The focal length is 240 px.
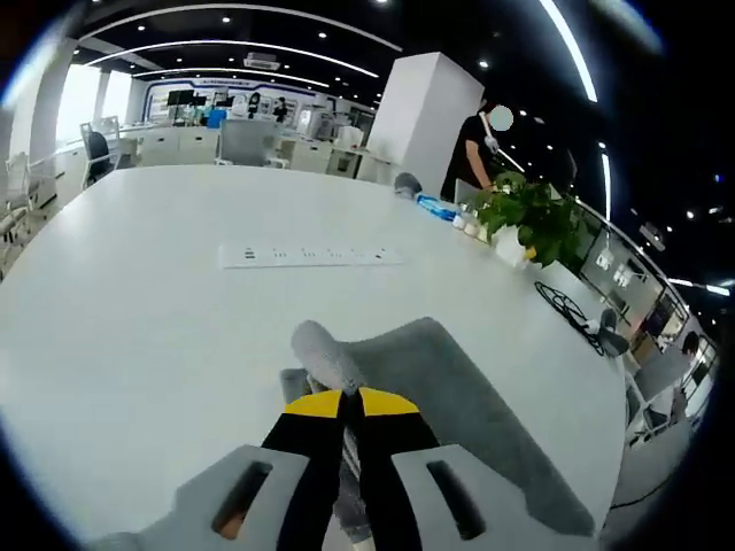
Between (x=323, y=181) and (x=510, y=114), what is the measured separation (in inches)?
61.74

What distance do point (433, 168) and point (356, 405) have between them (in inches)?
139.45

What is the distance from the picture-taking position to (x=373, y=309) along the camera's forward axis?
0.285 meters

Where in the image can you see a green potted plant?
(531, 218)

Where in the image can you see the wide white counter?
[138, 287]

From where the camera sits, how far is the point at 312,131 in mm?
2873

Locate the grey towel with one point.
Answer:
[459,392]

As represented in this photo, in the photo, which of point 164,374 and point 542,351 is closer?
point 164,374

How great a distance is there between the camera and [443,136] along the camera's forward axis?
2.852 m

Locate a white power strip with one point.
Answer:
(310,255)

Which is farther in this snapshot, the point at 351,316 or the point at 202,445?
the point at 351,316

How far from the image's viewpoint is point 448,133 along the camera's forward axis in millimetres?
2848

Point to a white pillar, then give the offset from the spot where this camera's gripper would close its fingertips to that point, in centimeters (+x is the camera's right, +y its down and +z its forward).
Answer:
(419, 116), offset (77.9, -217.0, 246.6)

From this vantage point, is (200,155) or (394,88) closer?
(200,155)

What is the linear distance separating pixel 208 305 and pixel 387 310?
202 millimetres

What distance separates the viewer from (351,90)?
498.2 cm

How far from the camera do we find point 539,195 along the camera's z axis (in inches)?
20.69

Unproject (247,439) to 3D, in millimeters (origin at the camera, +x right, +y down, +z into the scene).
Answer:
(-75, 106, 123)

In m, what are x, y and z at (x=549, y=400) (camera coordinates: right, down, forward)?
(0.254, 0.162, 0.221)

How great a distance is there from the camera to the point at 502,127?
4.128 feet

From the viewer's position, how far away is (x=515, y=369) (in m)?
0.260

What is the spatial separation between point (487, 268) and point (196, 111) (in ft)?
19.768
